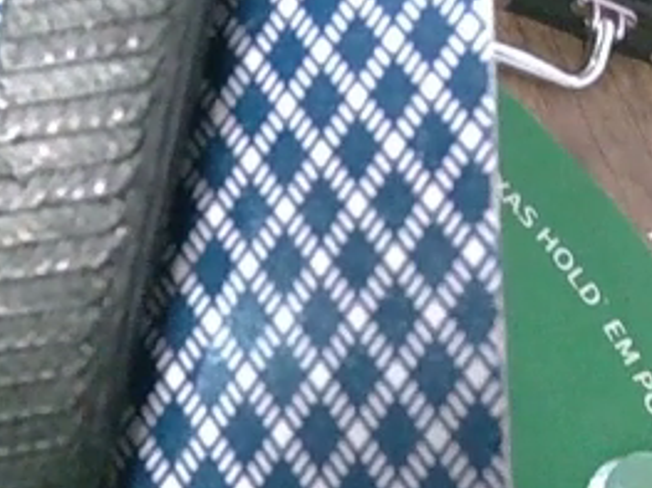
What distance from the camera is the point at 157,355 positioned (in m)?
0.055

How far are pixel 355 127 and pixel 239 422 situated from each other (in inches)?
0.72

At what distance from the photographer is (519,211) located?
42.7 cm

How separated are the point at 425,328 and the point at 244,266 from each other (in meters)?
0.011

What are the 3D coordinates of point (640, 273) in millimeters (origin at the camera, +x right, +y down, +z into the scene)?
(140, 13, 445)

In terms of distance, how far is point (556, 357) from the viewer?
1.323 feet

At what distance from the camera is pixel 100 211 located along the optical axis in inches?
2.10

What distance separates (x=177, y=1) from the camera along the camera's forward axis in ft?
0.179

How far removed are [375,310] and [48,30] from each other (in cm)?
2.4

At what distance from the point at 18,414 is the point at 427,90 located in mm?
30

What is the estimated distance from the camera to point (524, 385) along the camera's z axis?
15.34 inches

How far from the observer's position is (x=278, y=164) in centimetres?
5.6

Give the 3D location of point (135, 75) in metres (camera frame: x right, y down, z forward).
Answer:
(-0.011, -0.009, 0.054)

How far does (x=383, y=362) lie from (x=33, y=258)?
0.020 meters

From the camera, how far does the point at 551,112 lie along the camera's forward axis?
1.539ft

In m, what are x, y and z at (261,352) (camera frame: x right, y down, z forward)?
(-0.004, 0.006, 0.054)

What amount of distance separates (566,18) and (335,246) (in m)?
0.462

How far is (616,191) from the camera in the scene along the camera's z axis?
46.6 cm
